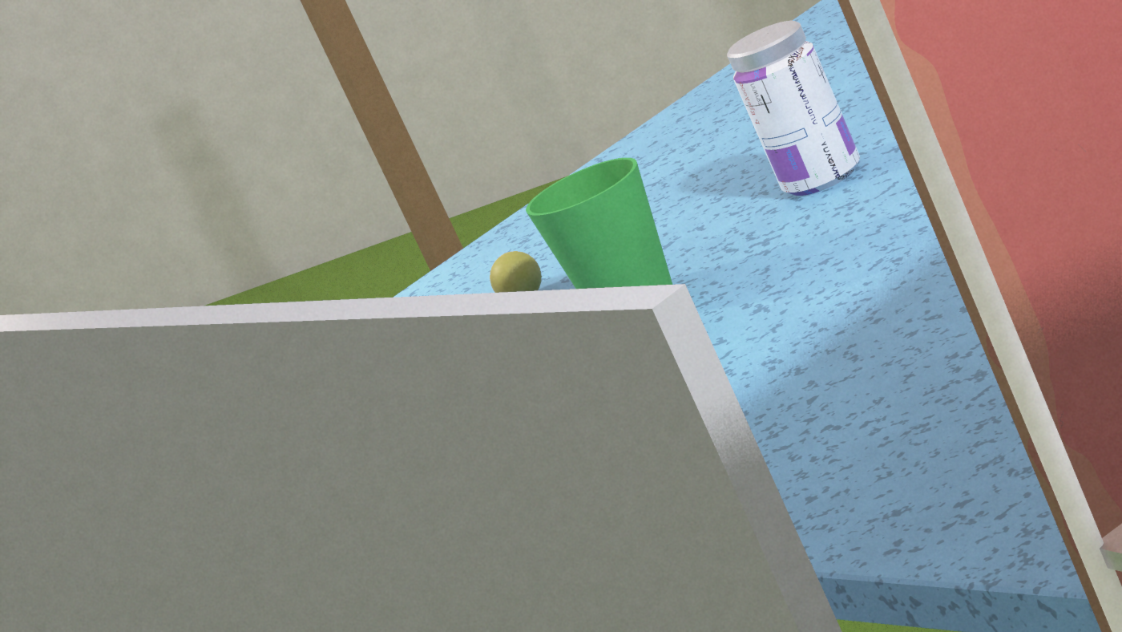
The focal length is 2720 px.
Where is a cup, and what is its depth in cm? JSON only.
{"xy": [602, 227], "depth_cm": 191.0}
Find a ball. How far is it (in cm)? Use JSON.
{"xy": [515, 273], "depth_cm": 206.8}
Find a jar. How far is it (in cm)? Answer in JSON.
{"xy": [793, 108], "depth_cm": 199.9}
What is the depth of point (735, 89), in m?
2.40
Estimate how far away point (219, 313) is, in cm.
136.9
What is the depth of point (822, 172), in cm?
201.5
